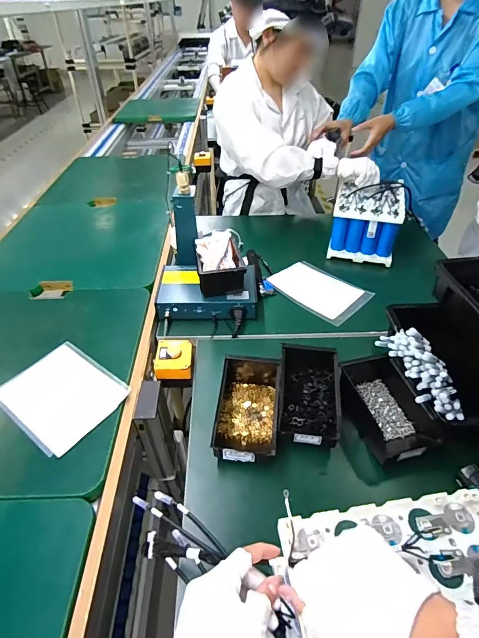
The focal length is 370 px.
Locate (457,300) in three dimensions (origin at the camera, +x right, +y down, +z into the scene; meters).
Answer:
(0.407, -0.035, 0.693)

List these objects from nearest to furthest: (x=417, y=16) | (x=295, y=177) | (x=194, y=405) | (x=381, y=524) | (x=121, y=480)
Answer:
(x=381, y=524) < (x=121, y=480) < (x=194, y=405) < (x=295, y=177) < (x=417, y=16)

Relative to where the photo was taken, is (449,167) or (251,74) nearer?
(251,74)

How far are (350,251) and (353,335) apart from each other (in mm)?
329

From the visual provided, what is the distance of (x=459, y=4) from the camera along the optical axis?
3.445 feet

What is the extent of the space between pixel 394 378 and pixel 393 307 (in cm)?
15.8

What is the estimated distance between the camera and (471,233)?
1.200 m

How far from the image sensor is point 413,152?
4.297 feet

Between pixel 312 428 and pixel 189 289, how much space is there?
400 mm

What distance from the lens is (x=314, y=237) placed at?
108.5 centimetres

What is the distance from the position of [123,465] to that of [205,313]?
0.360 meters

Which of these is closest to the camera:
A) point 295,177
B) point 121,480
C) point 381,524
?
point 381,524

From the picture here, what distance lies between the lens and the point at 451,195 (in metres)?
1.340

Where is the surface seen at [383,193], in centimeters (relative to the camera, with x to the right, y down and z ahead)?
(38.9, -34.1, 99.2)

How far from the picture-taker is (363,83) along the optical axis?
118.8cm

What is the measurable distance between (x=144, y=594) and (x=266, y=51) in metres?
1.360

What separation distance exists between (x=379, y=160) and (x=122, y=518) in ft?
4.779

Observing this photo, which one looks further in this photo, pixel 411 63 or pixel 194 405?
pixel 411 63

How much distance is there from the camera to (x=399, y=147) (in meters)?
1.330

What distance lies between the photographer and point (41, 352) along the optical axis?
2.376 feet

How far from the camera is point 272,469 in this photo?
59.5cm

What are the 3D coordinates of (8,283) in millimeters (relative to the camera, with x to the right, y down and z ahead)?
(-669, -102, 1049)

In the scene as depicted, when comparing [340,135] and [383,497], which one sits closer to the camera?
[383,497]
